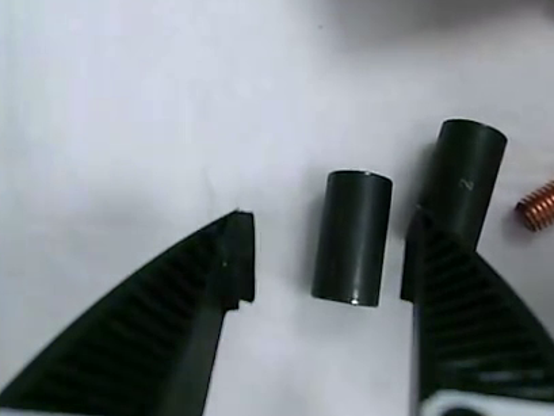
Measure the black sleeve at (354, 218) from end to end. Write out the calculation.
Actual size ≈ 3.3 cm
Opposite edges: (344, 302), (361, 171)
Size in pixels = √((361 - 344)² + (302 - 171)²) = 132 px
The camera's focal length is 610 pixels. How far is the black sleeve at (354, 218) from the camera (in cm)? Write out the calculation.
Distance = focal length · actual size / size in pixels = 610 · 3.3 / 132 = 15.2 cm
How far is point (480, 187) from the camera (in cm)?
15.5
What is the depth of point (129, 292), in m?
0.103
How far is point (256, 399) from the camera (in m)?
0.163
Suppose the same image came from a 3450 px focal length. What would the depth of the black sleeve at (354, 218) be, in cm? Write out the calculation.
Distance = focal length · actual size / size in pixels = 3450 · 3.3 / 132 = 86.2 cm
